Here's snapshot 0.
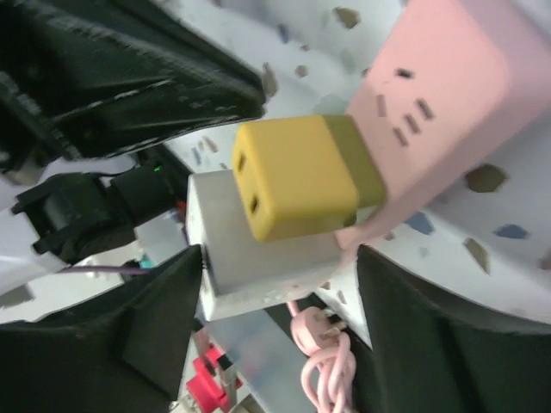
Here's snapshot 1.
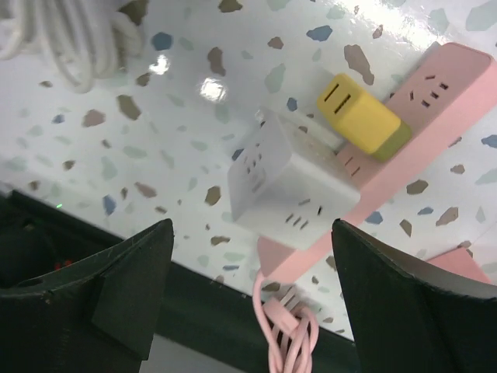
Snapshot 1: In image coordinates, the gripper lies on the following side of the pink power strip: left.
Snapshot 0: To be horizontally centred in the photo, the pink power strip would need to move left.
